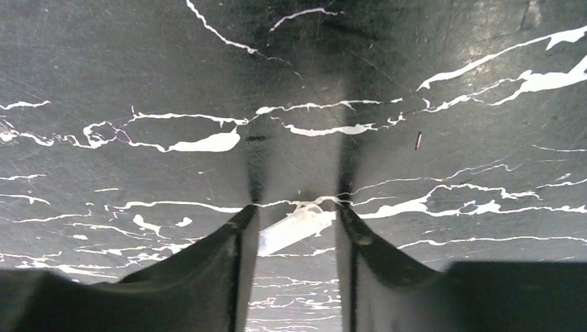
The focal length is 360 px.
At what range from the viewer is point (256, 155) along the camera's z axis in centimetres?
12.4

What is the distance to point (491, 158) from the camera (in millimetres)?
114

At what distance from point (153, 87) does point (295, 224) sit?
0.276ft

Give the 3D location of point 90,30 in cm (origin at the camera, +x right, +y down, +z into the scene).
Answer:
(-4.9, -3.3, 9.0)

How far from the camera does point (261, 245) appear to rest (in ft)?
0.587

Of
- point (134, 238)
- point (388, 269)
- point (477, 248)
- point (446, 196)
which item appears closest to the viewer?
point (388, 269)

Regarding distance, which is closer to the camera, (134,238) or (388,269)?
(388,269)

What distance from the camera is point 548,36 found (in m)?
0.078

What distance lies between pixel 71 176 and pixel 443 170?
142 millimetres

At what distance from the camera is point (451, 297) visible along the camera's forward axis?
0.117ft

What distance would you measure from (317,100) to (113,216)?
123mm

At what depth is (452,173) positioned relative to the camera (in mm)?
122

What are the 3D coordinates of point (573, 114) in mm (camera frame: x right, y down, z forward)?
(79, -15, 95)

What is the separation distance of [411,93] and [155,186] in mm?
104

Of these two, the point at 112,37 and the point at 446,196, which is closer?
the point at 112,37

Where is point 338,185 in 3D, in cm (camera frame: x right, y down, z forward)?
(1.7, 0.7, 13.5)

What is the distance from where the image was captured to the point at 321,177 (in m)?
0.131

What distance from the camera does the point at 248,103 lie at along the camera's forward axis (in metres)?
0.104

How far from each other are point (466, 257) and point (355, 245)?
0.112m

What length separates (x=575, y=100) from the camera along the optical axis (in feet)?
0.301

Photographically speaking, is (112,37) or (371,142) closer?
(112,37)

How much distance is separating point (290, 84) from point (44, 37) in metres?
0.062

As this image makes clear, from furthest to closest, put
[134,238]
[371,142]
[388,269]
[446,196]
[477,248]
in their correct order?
[134,238] → [477,248] → [446,196] → [371,142] → [388,269]
